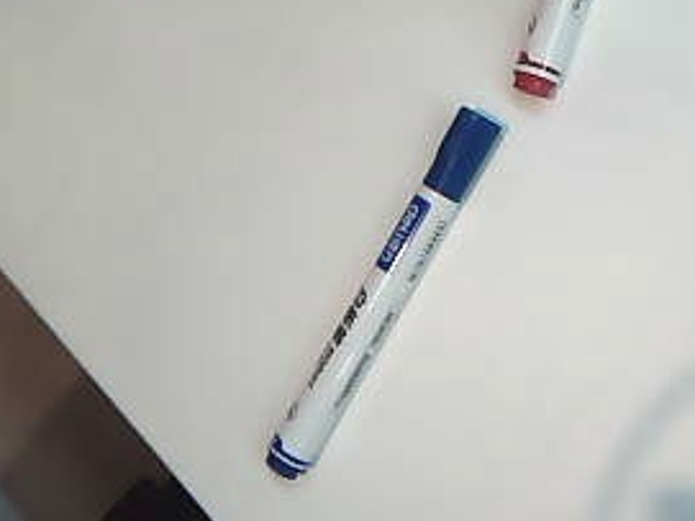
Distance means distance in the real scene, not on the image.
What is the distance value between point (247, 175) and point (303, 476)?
11.1 centimetres

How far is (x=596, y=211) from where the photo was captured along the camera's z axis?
1.299 ft

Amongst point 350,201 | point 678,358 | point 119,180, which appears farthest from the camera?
point 119,180

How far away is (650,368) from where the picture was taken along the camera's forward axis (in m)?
0.389

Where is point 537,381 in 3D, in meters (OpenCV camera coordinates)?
(0.064, 0.040, 0.401)

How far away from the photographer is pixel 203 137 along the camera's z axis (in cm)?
44.7

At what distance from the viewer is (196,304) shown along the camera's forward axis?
44.5cm

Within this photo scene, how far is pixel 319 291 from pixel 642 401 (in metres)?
0.118

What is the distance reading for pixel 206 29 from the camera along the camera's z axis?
449mm

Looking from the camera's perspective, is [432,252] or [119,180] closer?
[432,252]

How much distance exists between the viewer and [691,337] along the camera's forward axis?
0.384 m

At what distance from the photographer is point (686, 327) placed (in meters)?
0.385

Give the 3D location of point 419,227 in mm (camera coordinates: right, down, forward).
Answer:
(25, -12, 403)

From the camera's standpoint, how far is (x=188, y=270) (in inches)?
17.59

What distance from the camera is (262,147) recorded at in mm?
439

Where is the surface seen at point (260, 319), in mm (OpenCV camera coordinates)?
(-32, 22, 436)

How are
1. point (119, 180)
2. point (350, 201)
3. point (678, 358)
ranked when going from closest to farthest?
point (678, 358)
point (350, 201)
point (119, 180)

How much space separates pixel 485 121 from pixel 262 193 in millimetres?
92

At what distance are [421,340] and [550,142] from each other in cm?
8.2

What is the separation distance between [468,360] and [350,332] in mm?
42

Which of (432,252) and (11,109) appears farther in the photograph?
(11,109)

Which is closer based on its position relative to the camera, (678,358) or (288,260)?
(678,358)

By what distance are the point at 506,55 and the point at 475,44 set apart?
0.012m
